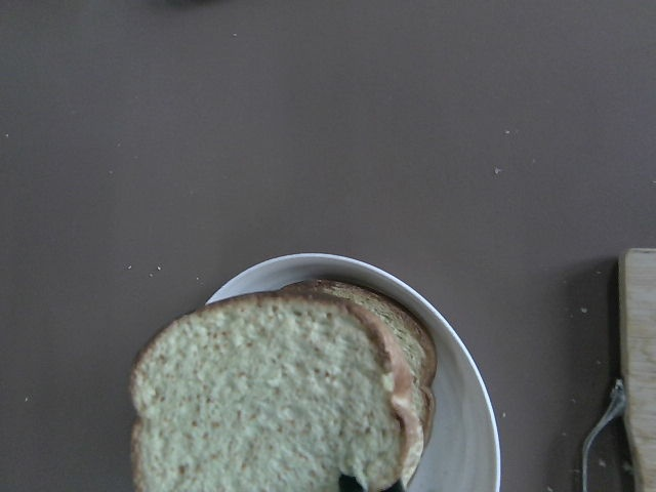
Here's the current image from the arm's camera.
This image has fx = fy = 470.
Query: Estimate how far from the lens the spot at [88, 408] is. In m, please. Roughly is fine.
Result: Approx. 0.37 meters
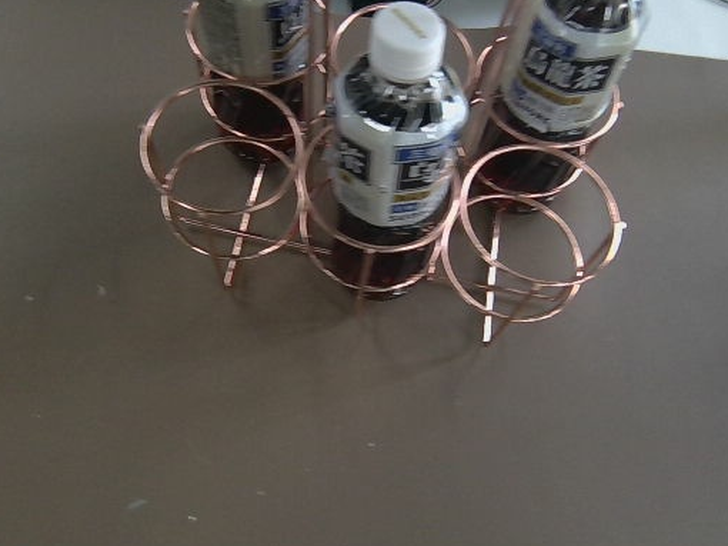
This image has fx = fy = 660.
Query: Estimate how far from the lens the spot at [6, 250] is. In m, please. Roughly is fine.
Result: Approx. 0.49 meters
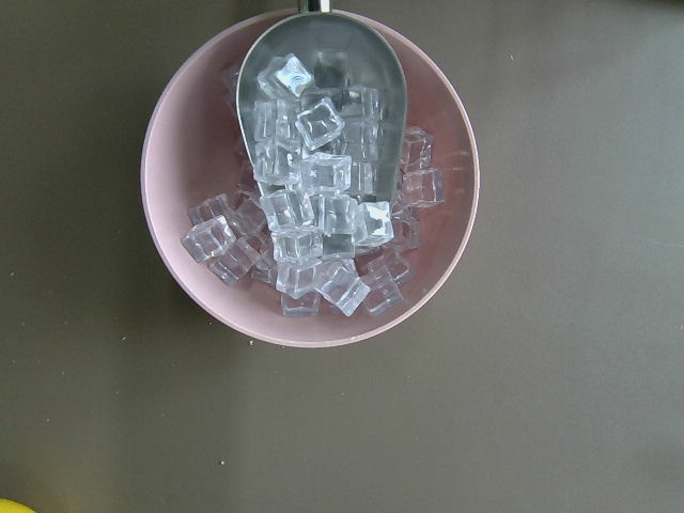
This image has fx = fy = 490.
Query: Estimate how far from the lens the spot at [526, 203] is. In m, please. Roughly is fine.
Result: Approx. 0.39 meters
